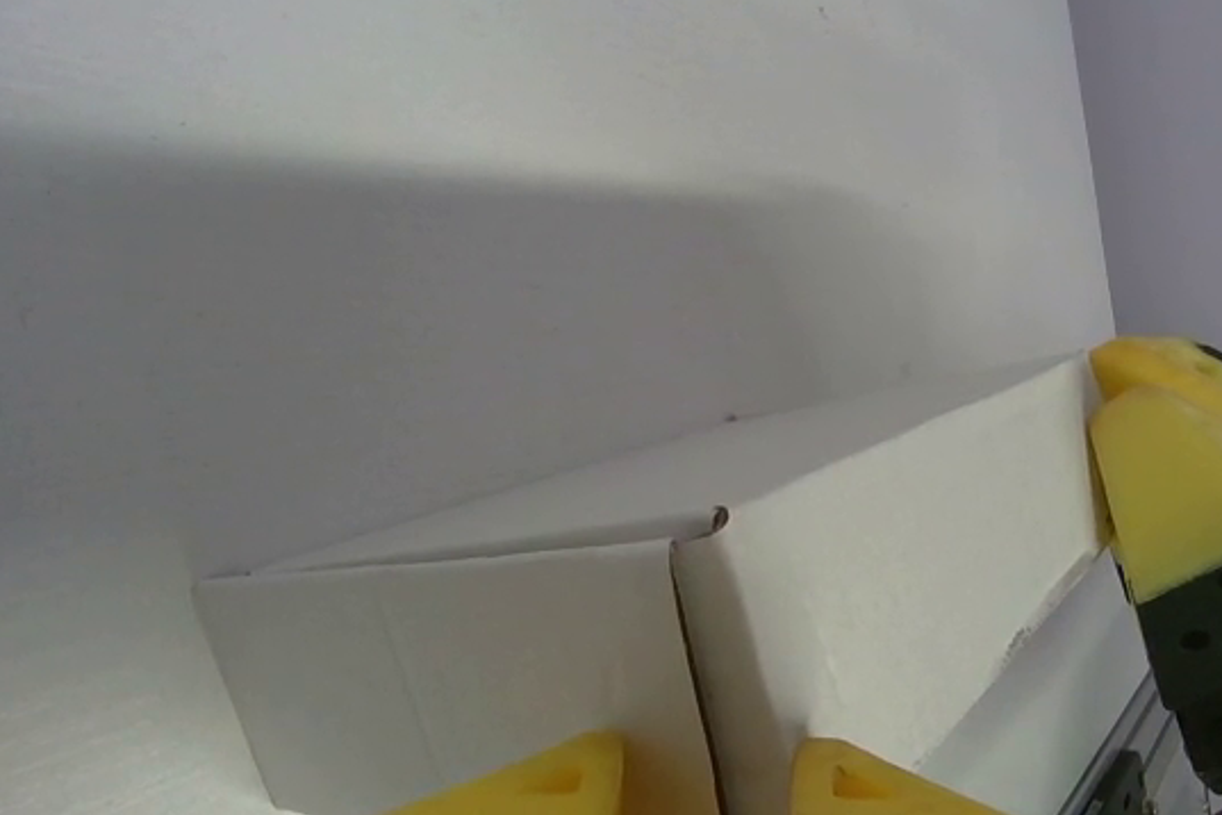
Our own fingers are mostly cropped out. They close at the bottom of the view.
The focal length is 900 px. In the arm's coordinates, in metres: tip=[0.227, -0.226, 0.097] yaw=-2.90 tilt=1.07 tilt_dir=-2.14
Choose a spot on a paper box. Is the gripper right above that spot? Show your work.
Paper box: at (722, 593)
Where the gripper would land: (297, 727)
Error right in the image ≈ -0.014 m (measured in the arm's xy plane; from this camera angle, the point appears right of the landing spot)
Error up in the image ≈ 0.019 m
Image right, in the arm's axes = (cos(yaw), sin(yaw)) = (cos(-2.90), sin(-2.90)) = (-0.971, -0.239)
Image up, in the arm's axes = (-sin(yaw), cos(yaw)) = (0.239, -0.971)
Move = error right × image right + error up × image up = -0.014 × (-0.971, -0.239) + 0.019 × (0.239, -0.971) = (0.018, -0.015) m
Target = tip + move = (0.227, -0.226) + (0.018, -0.015) = (0.245, -0.241) m
Length of the move = √(0.018² + (-0.015)²) = 0.023 m
Lined up (within 0.02 m)? 0.023 ≥ 0.02, so no
